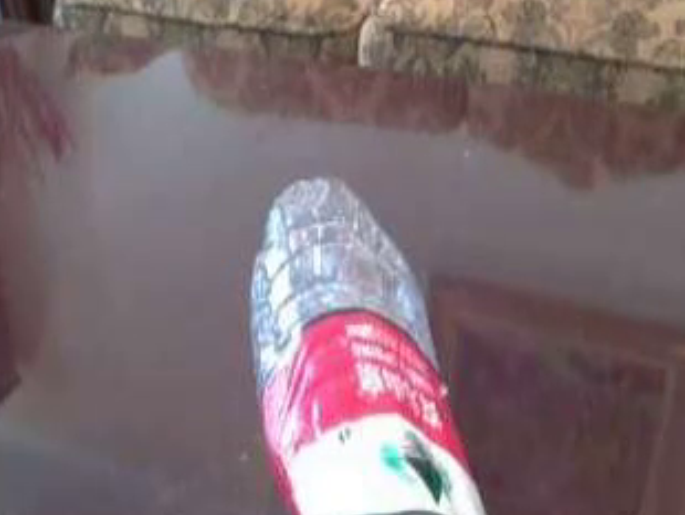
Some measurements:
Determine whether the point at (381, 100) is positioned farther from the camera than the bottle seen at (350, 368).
Yep.
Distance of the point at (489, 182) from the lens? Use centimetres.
Around 48.4 centimetres.
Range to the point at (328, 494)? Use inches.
Around 6.8 inches.
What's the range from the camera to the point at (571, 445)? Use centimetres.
Around 29.4 centimetres.
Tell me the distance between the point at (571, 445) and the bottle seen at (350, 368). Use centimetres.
Around 13.8 centimetres.
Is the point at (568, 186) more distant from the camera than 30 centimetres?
Yep.
